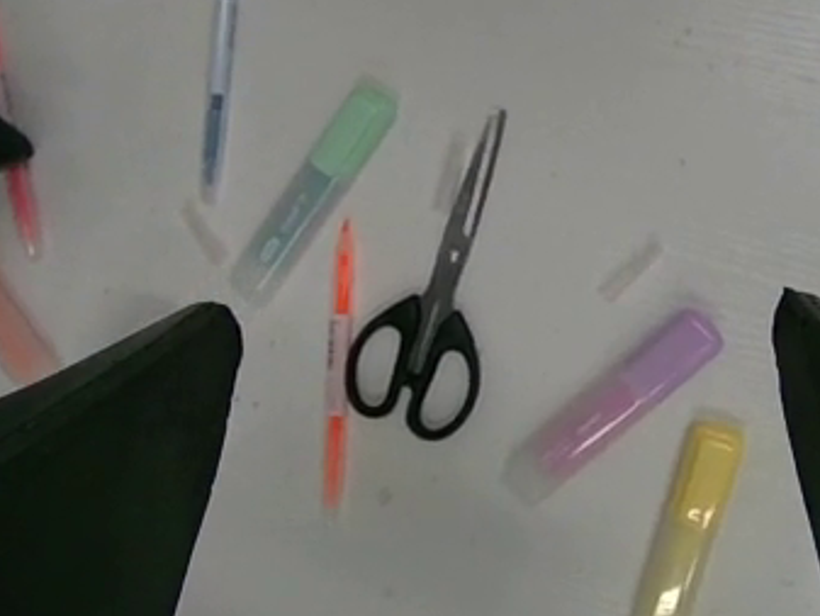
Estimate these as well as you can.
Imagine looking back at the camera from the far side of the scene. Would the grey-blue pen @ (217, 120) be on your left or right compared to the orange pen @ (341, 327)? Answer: Right.
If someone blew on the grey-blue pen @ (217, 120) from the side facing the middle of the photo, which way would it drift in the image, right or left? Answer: Left.
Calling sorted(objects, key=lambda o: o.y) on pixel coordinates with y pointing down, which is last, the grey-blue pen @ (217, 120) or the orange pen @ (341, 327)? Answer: The orange pen.
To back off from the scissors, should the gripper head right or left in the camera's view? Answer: Right.
